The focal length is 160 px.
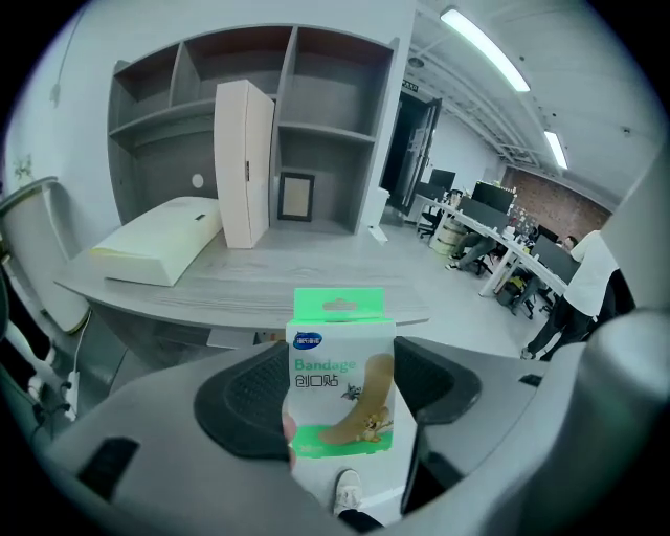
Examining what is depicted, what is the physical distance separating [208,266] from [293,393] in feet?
0.957

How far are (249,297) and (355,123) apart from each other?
55.1 centimetres

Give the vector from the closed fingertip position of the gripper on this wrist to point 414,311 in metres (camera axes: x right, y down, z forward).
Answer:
(0.132, 0.030, 0.148)

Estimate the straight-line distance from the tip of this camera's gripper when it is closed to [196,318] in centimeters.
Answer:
20.9

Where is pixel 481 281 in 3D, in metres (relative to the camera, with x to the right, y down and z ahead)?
(2.282, 0.255, 1.950)

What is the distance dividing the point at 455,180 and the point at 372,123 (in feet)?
13.114

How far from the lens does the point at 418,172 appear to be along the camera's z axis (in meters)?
2.451

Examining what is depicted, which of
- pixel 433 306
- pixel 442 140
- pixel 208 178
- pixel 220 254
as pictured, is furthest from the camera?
pixel 442 140

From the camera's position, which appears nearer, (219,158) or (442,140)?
(219,158)

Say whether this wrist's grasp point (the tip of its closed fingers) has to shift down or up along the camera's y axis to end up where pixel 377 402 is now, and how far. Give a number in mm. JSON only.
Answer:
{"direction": "down", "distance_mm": 33}

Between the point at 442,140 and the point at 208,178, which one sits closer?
the point at 208,178

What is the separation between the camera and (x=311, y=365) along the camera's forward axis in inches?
3.26

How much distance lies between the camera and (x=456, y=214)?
6.405 feet

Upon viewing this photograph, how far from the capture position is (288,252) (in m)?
0.343

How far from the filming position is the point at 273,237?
391 mm

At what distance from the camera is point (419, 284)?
1594 mm

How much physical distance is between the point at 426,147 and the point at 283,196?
305.1cm

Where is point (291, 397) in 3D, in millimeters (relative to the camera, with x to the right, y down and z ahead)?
(-26, 80, 78)

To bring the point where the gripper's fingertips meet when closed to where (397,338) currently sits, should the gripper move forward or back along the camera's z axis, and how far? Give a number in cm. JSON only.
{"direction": "back", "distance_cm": 2.2}

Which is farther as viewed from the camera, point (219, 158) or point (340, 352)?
point (219, 158)

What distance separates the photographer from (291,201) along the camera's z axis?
0.484 metres

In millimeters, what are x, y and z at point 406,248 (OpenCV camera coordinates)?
(1097, -249, 2292)

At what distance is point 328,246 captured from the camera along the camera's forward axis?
0.397 meters

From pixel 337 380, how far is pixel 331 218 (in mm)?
541

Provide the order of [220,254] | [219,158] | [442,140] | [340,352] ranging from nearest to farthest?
[340,352] < [219,158] < [220,254] < [442,140]

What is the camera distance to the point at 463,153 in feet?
8.156

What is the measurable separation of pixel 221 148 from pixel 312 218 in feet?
1.203
